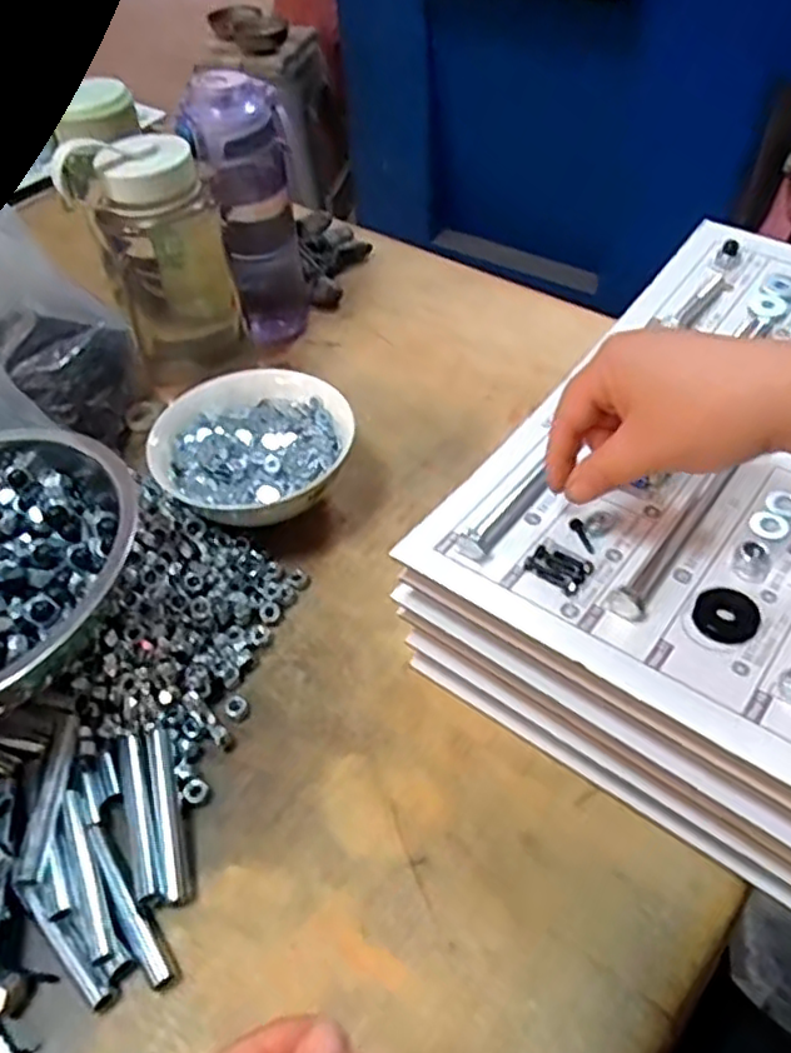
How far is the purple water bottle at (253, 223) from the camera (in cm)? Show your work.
Edge pixels: (202, 68), (300, 335)
Physical span ≈ 24.0 cm
Span in pixels = √((300 - 202)² + (335 - 68)²) = 284 px
Focal length ≈ 780 px
Depth = focal length × physical span / span in pixels = 780 × 24.0 / 284 = 65.9 cm
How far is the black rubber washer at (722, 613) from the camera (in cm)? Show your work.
Edge pixels: (691, 616), (760, 616)
Physical span ≈ 3.4 cm
Span in pixels = 760 - 691 = 69 px
Depth = focal length × physical span / span in pixels = 780 × 3.4 / 69 = 38.4 cm
